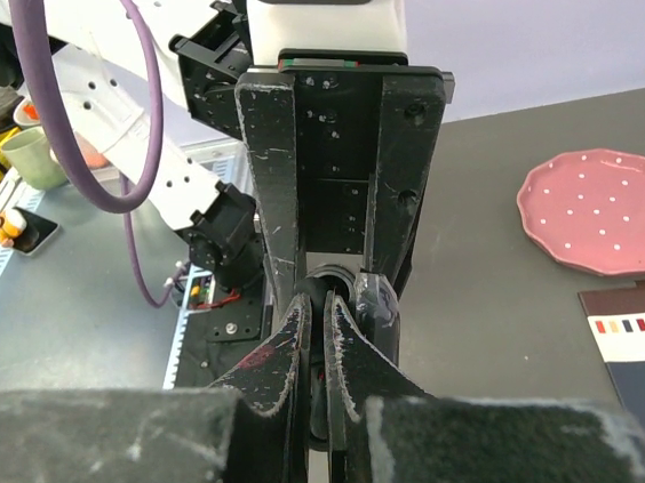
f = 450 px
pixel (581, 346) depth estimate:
0.46 metres
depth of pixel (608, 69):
0.69 metres
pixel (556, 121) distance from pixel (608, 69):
0.14 metres
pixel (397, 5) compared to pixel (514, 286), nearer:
Pixel (397, 5)
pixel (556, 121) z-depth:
0.66 metres
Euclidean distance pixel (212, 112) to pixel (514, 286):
0.39 metres
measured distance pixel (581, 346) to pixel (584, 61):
0.47 metres
